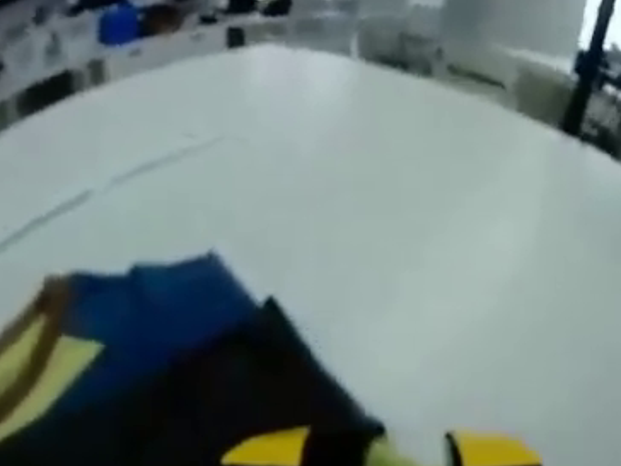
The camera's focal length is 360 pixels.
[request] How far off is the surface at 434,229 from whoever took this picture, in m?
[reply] 0.25
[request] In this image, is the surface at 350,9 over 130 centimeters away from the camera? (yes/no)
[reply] Yes
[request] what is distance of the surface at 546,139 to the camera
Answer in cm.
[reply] 43
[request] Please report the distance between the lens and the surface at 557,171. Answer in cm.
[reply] 34
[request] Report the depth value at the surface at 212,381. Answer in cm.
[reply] 15
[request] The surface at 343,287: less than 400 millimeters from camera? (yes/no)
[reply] Yes
